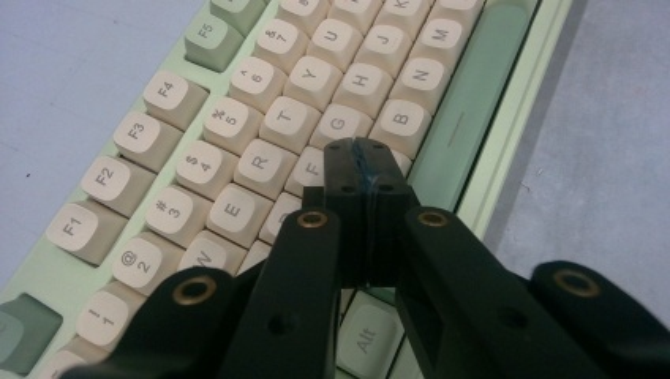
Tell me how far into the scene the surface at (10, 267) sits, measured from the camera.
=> around 157 millimeters
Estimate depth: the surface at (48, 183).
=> around 170 millimeters
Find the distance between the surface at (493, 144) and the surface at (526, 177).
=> around 27 millimeters
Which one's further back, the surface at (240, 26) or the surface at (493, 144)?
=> the surface at (240, 26)
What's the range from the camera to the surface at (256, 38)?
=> around 131 millimeters
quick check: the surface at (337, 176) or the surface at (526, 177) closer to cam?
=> the surface at (337, 176)
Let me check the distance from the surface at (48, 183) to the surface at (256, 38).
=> around 132 millimeters
